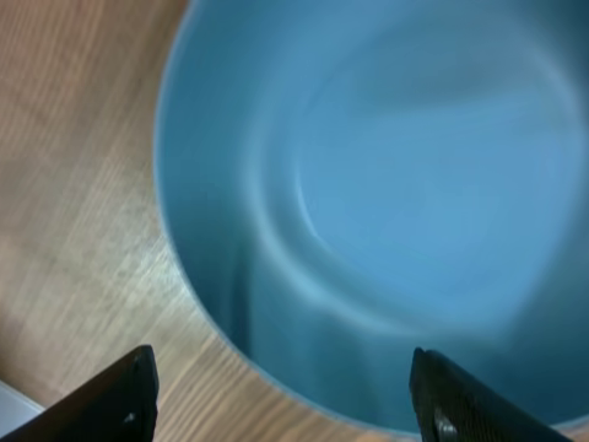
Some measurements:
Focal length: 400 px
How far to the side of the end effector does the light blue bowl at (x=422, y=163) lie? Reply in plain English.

About 5.4 centimetres to the right.

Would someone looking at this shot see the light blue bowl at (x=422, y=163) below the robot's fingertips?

No.

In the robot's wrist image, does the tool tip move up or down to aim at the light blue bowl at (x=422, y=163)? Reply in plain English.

Up in the wrist-cam view.

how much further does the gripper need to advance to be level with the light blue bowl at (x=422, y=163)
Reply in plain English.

The light blue bowl at (x=422, y=163) is 9.1 centimetres ahead.

